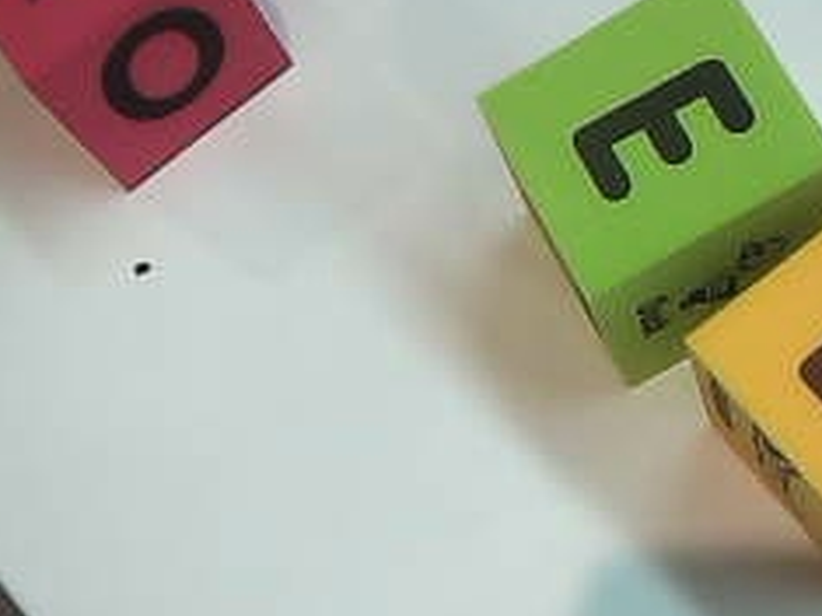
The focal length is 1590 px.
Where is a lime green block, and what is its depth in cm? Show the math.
Location: (662, 145)
Edges: (552, 243), (798, 96)
Apparent size = sqrt((798 - 552)^2 + (243 - 96)^2) = 287 px
True size ≈ 5.1 cm
Depth = focal length * true size / apparent size = 1590 * 5.1 / 287 = 28.3 cm
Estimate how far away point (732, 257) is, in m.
0.30
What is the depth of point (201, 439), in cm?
35.8
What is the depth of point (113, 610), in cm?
35.3
